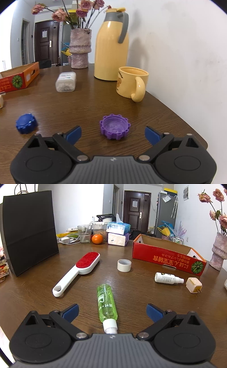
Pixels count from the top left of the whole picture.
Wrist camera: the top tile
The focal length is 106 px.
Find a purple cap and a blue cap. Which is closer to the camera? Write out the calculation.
Purple cap: at (114, 128), depth ≈ 18.7 cm
Blue cap: at (26, 124), depth ≈ 15.5 cm
Depths: 15.5 < 18.7
Closer to the camera: blue cap
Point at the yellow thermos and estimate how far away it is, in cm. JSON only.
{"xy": [112, 46], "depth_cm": 35.8}
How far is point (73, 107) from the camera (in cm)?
25.5
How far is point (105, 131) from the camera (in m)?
0.176
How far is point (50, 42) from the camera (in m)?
3.396
